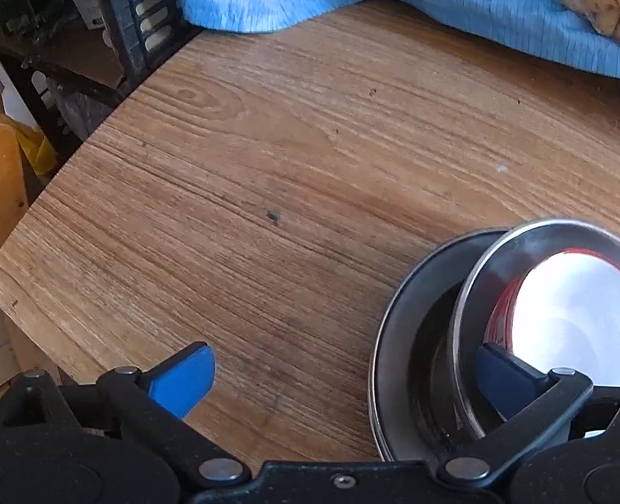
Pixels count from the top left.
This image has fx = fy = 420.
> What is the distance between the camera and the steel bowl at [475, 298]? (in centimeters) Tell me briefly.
16.4 cm.
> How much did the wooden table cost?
I can't tell the table's price from the photo.
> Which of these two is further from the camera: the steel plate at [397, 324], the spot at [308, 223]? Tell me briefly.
The spot at [308, 223], I'd say.
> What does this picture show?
It shows a gripper with blue-tipped fingers over a wooden table, with shiny metal dishes and a white and red dish on the right and a blue cloth at the top.
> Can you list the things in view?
There is a wooden table, metal dishes, a white and red dish, a blue cloth and a black gripper with blue tips.
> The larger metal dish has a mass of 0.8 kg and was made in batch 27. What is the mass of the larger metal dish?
0.8 kg
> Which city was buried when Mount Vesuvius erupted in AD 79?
The Roman city of Pompeii was buried, along with nearby towns such as Herculaneum.
